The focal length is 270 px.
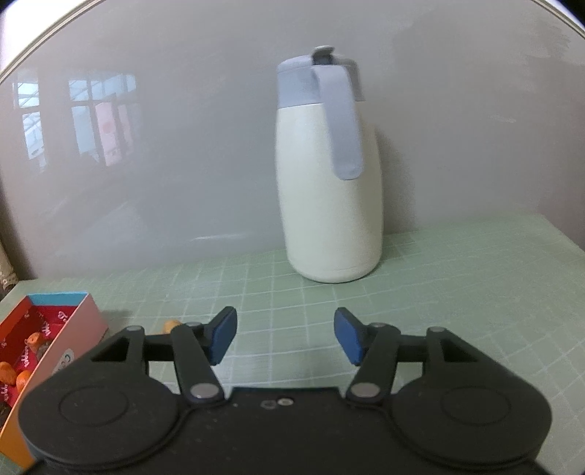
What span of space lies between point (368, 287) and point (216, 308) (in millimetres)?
182

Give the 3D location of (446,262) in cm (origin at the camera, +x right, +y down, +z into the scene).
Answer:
(21.7, 1.9, 32.6)

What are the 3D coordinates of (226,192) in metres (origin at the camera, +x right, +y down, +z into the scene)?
(-0.094, -0.086, 0.410)

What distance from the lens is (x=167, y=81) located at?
329 millimetres

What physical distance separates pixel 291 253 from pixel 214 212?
0.157 metres

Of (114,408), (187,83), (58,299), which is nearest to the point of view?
(114,408)

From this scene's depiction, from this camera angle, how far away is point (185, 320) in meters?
0.297

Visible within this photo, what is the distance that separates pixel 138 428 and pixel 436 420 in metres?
0.061

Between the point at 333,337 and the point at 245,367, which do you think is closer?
the point at 245,367

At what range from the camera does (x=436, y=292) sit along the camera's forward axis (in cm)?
27.9

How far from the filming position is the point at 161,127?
0.362 meters

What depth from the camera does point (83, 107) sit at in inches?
13.10

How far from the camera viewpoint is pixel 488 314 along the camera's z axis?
0.230 m

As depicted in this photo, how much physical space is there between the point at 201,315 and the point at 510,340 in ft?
1.117

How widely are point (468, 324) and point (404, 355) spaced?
20.8cm

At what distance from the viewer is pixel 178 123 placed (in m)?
0.360

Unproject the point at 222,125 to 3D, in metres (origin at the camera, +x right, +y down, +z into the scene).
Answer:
(-0.095, -0.180, 0.364)

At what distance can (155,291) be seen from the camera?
1.162 feet

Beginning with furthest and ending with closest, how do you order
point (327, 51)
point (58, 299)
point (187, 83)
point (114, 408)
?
point (187, 83) → point (58, 299) → point (327, 51) → point (114, 408)

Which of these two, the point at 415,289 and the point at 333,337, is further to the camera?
the point at 415,289

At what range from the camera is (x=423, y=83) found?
324 mm

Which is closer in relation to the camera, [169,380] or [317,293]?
[169,380]

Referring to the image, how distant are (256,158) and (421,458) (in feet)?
1.304
